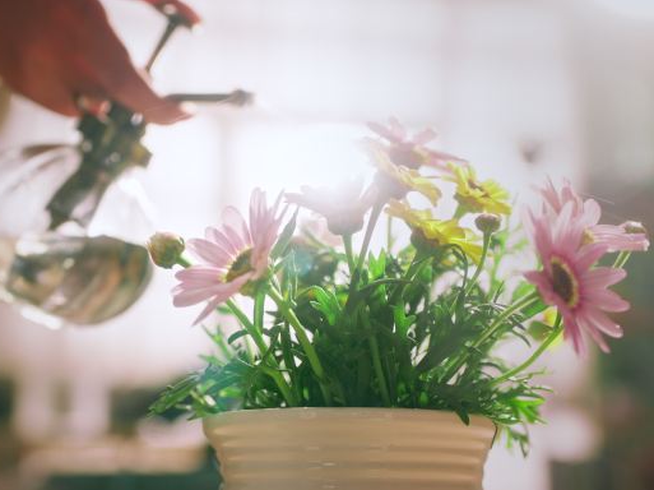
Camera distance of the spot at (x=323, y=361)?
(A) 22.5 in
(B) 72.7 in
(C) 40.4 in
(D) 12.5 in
A
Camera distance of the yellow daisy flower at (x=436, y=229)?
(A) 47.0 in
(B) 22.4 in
B
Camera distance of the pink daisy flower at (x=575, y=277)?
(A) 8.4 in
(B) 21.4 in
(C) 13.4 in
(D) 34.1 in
B
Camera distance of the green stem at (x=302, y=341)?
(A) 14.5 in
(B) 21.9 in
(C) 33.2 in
B
